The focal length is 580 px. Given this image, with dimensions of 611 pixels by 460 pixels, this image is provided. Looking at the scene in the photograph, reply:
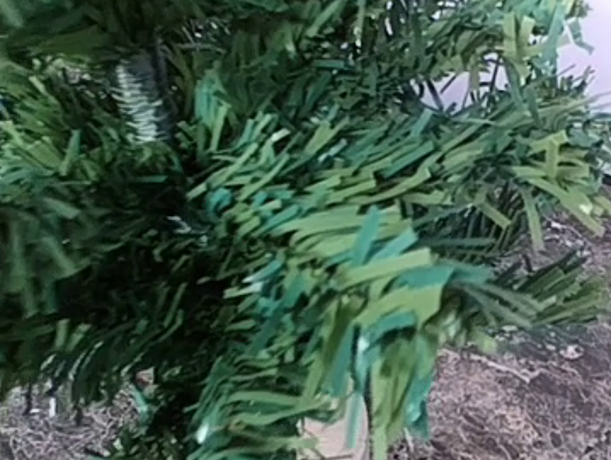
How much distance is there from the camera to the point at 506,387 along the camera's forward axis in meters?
0.341

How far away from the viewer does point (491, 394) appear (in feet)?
1.113

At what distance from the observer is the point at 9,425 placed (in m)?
0.358

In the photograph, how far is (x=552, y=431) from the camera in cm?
31.7

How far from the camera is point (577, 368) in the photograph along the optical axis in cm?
34.2

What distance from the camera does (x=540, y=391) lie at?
0.336 meters

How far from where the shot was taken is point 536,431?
319 mm

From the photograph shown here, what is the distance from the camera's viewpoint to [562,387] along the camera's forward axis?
1.102 ft
